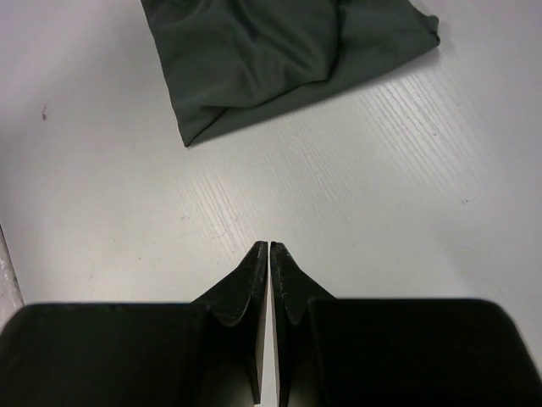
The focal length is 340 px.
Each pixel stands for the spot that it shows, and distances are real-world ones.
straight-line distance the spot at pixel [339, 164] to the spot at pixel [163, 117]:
7.5 in
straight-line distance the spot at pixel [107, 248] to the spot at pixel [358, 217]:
10.6 in
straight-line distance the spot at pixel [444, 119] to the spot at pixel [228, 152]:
7.2 in
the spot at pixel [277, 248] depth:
5.1 in
